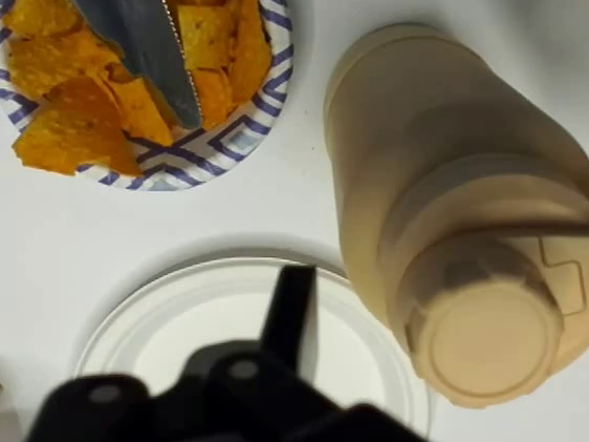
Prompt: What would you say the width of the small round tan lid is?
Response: Roughly 0.039 m.

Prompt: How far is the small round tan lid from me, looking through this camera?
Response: Roughly 0.193 m.

